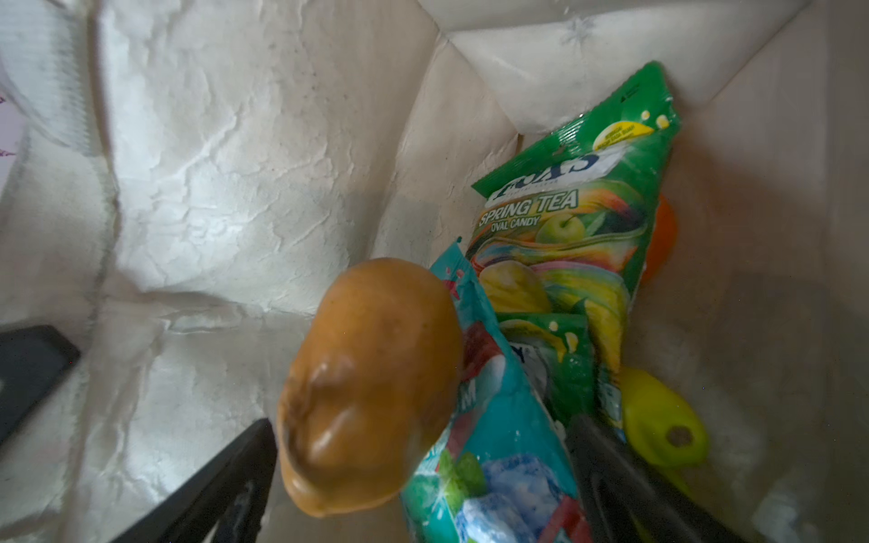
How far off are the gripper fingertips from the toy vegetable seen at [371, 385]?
2.1 cm
